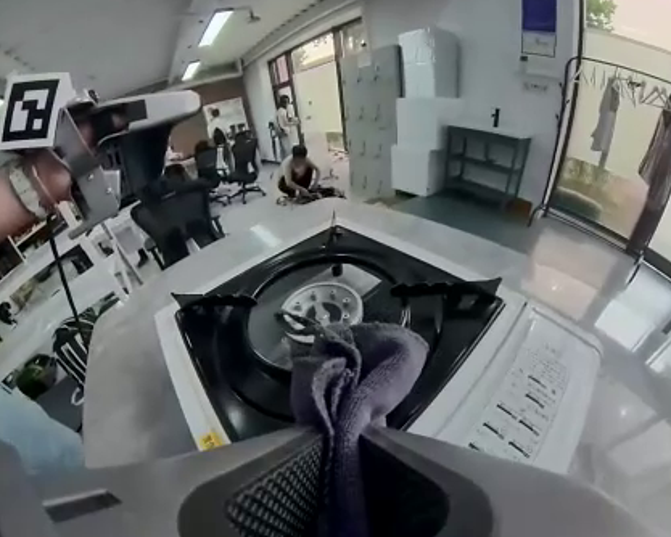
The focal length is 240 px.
* **farther from lens, the spot at 271,196 or the spot at 554,182:** spot at 271,196
* **depth at the spot at 470,253 (feet):** 1.3
* **closer to camera (the spot at 475,137 vs the spot at 263,200):** spot at 475,137
* **depth of the spot at 510,151 (feet):** 6.0
* **the spot at 457,126 depth value (feet):** 6.5
* **Distance (the spot at 554,182, the spot at 457,126) (feet):** 3.4
* **measured distance the spot at 263,200 to the spot at 271,196 (feet):** 0.5
